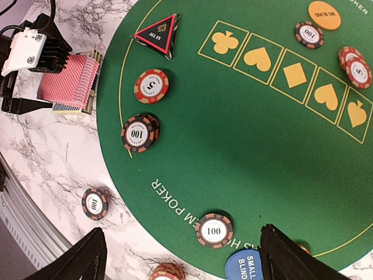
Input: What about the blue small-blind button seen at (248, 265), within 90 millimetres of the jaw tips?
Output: no
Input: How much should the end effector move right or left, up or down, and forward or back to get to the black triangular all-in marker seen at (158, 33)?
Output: left 29 millimetres, up 105 millimetres, forward 199 millimetres
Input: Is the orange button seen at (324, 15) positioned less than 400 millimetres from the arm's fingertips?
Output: yes
